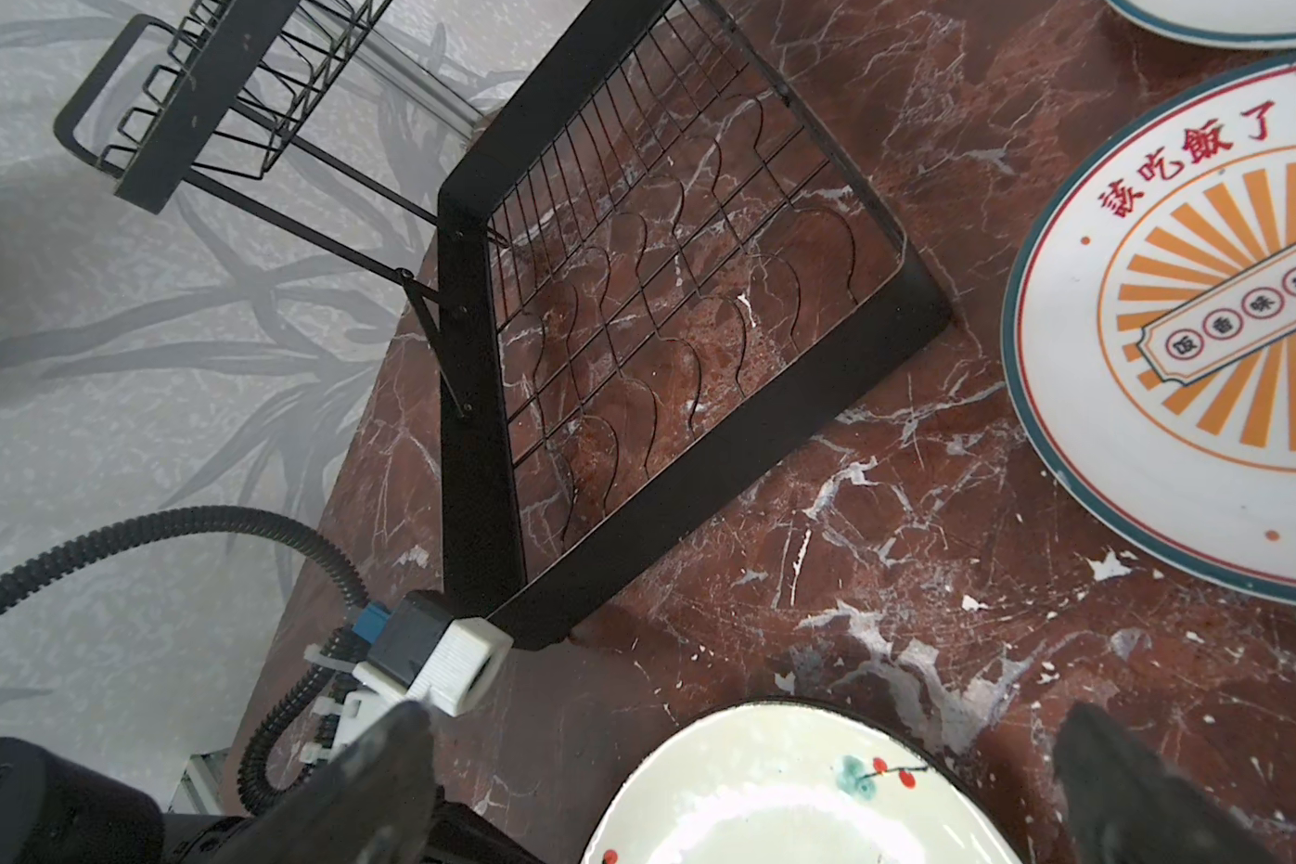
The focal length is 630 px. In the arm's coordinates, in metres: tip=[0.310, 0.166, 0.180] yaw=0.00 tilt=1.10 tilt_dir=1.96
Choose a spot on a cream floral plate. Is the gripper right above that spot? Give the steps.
Cream floral plate: at (782, 815)
Spot straight below the gripper: (1044, 741)
Gap right in the image: about -0.099 m
Gap up in the image: about -0.024 m
Image right, in the arm's axes = (cos(yaw), sin(yaw)) = (cos(0.00), sin(0.00)) = (1.000, 0.000)
Image up, in the arm's axes = (-sin(yaw), cos(yaw)) = (0.000, 1.000)
Move = gap right * image right + gap up * image up = -0.099 * (1.000, 0.000) + (-0.024) * (0.000, 1.000) = (-0.099, -0.024) m
Target = tip + move = (0.310, 0.166) + (-0.099, -0.024) = (0.211, 0.142) m
Length of the move = sqrt((-0.099)^2 + (-0.024)^2) = 0.102 m
Lined up (within 0.02 m)? 0.102 >= 0.02, so no
